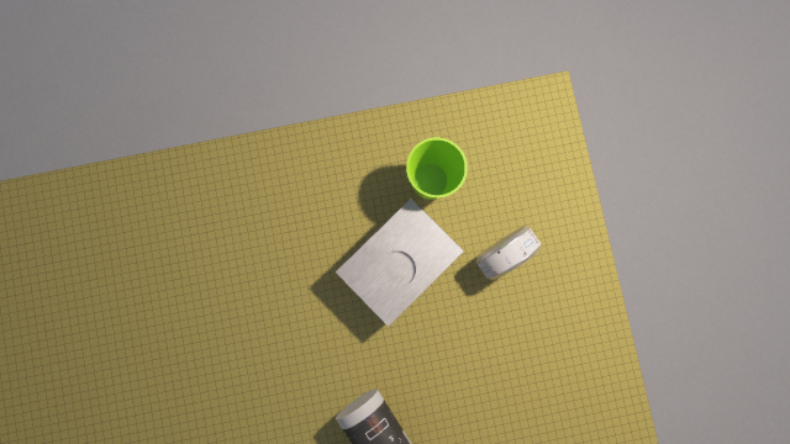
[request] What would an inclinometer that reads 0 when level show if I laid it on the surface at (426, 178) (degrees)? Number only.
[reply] 0
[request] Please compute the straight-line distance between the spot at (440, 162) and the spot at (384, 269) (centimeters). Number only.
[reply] 17.1
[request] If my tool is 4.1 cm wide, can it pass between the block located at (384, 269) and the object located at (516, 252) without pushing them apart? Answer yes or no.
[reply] No
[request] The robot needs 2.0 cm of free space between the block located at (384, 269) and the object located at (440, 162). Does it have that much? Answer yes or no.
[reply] No
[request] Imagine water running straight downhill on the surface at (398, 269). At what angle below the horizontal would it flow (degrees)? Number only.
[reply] 0
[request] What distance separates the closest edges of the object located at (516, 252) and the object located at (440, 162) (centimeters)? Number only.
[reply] 9.0
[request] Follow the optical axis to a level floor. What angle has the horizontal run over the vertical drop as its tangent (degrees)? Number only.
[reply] 5
